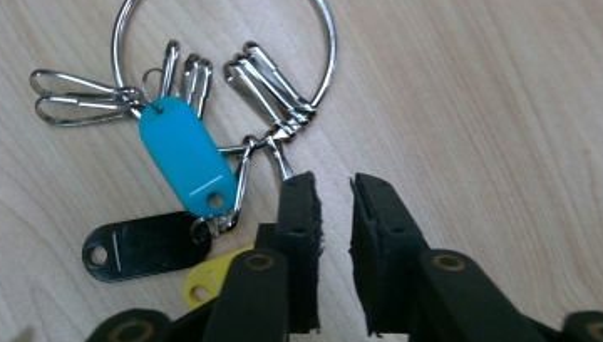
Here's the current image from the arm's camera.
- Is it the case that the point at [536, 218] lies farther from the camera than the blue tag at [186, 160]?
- Yes.
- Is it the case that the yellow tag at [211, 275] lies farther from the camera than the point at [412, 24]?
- No.
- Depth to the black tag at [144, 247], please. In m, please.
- Depth: 0.134 m.
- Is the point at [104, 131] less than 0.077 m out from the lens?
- No.
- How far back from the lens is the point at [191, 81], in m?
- I'd say 0.145 m.
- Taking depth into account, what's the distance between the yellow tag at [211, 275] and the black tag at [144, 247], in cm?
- It comes to 2.7 cm.
